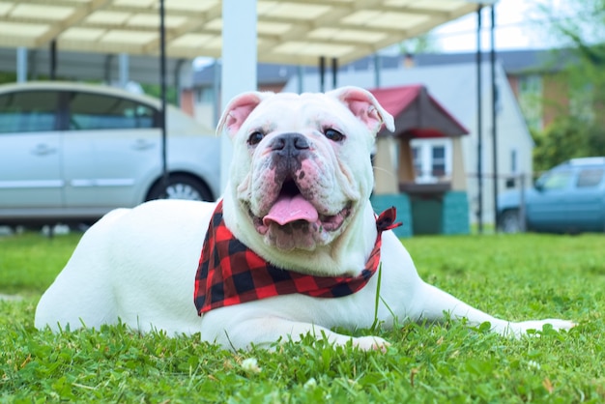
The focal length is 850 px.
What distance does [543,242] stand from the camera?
36.4ft

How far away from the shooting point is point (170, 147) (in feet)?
36.1

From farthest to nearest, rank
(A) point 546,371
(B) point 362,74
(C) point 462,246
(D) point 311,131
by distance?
1. (B) point 362,74
2. (C) point 462,246
3. (D) point 311,131
4. (A) point 546,371

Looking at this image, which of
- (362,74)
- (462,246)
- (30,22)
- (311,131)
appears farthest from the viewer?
(362,74)

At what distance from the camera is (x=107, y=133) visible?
11.0 meters

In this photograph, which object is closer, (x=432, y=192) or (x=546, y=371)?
(x=546, y=371)

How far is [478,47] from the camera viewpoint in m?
13.3

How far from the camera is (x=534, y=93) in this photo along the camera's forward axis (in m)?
48.0

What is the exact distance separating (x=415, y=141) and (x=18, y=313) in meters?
31.8

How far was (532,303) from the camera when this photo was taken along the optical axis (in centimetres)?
424

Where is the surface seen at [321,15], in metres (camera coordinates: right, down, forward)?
(0.26, -2.61, 11.90)

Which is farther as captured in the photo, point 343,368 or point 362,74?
point 362,74

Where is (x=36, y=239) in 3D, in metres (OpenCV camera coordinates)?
(-4.40, 0.62, 14.02)

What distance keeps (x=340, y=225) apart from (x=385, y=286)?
0.41m

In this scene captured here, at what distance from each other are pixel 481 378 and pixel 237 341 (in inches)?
39.2

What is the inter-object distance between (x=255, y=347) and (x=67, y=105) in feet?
28.9

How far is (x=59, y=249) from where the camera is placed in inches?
411

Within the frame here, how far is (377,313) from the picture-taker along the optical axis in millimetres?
3281

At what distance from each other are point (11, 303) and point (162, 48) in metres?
5.34

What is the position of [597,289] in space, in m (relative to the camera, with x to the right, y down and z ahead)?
(1.70, 0.50, 4.89)

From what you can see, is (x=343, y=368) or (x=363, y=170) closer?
(x=343, y=368)

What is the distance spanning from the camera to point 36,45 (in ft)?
44.5

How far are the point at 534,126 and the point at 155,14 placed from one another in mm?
40989
